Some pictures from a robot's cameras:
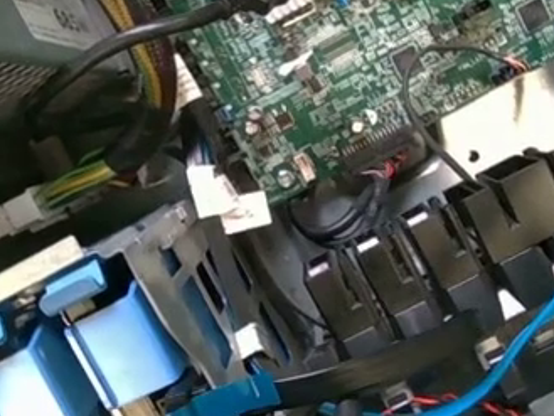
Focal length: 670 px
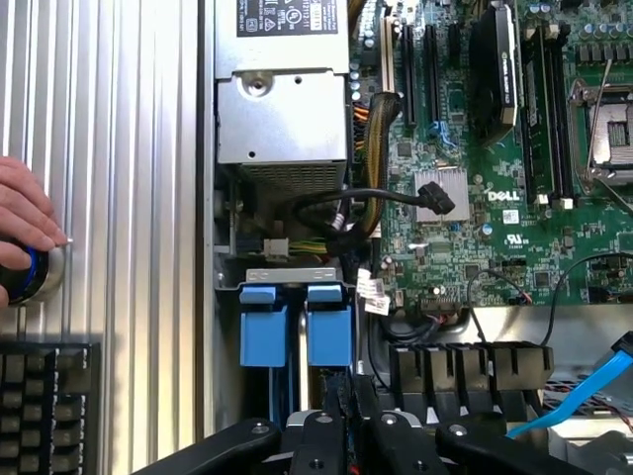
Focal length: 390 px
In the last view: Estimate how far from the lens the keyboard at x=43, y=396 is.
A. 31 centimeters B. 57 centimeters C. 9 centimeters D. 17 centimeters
A

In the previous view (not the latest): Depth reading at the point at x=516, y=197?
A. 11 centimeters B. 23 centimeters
B

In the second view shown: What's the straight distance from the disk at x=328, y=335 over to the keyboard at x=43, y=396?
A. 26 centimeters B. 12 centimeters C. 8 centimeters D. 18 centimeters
A

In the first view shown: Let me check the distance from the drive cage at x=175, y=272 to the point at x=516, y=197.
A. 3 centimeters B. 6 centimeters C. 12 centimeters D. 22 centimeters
C

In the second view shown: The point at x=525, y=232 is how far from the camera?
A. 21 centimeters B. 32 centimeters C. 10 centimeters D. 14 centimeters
B

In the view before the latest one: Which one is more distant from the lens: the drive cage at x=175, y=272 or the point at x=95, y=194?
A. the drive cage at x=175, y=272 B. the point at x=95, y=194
B

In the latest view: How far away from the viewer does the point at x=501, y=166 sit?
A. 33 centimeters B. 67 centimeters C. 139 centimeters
A

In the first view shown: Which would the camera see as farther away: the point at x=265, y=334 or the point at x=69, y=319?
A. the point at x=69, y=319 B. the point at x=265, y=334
B

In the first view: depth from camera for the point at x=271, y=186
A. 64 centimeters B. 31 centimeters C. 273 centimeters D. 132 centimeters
B

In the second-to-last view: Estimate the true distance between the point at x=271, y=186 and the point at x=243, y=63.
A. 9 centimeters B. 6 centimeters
B

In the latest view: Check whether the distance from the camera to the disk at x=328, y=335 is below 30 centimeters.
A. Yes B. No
A

